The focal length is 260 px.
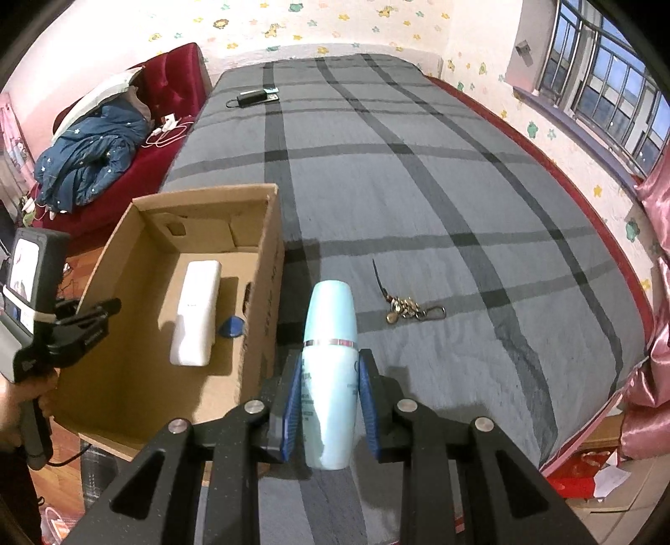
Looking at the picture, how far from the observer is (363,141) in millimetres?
561

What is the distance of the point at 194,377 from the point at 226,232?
19.4 centimetres

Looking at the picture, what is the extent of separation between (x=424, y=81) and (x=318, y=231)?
128.3cm

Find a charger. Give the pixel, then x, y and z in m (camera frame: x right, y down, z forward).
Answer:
(253,97), at (-0.279, -0.700, 0.716)

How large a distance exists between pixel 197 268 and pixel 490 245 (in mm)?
462

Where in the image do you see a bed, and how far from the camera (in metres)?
(419, 189), 0.460 metres

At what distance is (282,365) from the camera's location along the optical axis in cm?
27.7

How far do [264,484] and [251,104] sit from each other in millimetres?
1038

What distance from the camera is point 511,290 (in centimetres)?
34.2

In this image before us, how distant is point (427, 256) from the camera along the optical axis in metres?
0.371

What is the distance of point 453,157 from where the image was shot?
547mm

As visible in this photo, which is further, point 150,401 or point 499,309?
point 499,309

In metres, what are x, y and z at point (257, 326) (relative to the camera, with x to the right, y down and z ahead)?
(-0.060, 0.030, 0.207)

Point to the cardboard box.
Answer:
(256, 260)

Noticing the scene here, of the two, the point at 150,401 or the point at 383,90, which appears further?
the point at 383,90

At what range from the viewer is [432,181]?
0.479m

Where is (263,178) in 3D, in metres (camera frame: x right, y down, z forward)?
(-0.132, -0.220, 0.463)

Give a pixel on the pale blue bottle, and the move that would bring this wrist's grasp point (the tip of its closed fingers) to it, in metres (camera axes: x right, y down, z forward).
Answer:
(331, 365), offset (-0.001, -0.006, -0.027)

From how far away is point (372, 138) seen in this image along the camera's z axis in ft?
1.884

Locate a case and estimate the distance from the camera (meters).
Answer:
[196, 312], 0.254 meters

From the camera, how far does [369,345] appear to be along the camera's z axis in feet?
0.975

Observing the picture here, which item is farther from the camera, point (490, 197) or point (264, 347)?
point (490, 197)
